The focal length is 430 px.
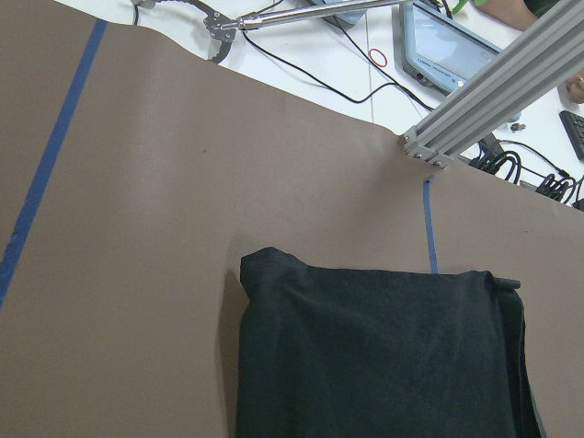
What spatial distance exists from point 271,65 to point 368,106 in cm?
18.1

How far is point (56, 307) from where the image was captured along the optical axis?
29.9 centimetres

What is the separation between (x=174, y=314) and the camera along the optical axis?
1.098 ft

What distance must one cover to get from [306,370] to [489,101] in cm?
33.4

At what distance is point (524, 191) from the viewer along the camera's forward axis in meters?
0.641

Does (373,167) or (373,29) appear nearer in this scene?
(373,167)

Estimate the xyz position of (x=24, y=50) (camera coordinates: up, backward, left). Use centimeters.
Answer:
(14.6, -37.0, 23.2)

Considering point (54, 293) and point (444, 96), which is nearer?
point (54, 293)

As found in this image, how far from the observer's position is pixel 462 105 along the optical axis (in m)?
0.465

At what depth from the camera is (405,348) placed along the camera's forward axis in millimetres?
416

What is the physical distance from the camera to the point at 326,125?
0.504 meters

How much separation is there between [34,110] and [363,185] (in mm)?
329

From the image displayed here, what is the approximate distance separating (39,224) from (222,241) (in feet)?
0.465

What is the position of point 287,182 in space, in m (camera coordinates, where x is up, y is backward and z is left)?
(0.038, -0.442, 0.005)

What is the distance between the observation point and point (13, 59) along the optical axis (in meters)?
0.362

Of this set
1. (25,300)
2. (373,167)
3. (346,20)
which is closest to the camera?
(25,300)

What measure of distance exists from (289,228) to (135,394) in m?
0.198

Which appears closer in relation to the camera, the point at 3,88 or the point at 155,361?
the point at 155,361

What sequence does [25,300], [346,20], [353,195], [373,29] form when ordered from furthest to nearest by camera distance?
[373,29]
[346,20]
[353,195]
[25,300]

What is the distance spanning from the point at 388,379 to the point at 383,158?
260mm

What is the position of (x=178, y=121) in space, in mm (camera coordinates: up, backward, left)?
(93, -412, 109)

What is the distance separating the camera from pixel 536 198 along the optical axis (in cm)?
64.8

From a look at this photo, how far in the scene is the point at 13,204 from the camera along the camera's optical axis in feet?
1.031
